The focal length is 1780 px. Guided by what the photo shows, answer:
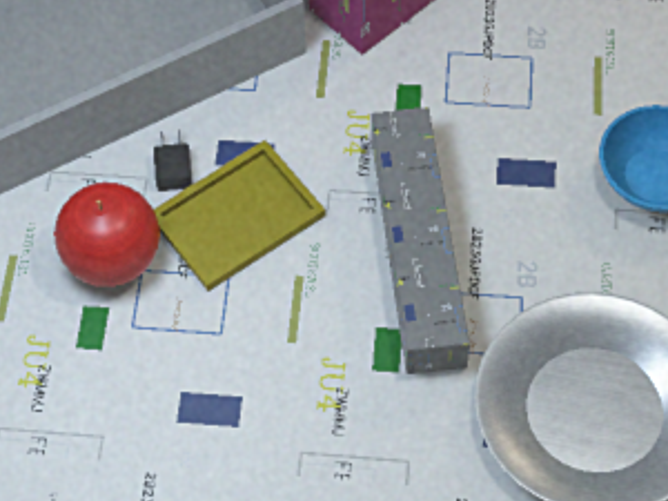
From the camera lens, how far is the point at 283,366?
1.221 m

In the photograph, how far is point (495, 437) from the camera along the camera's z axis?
1174 mm

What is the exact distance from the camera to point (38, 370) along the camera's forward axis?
1.222 m

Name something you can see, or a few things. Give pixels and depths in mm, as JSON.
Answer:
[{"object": "bowl", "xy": [660, 159], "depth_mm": 1293}]

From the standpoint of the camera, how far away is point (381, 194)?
1260mm

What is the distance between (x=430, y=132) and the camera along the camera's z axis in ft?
4.163

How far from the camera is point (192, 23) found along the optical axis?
4.473 ft

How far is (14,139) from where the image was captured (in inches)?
49.18

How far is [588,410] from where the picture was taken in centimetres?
119.6
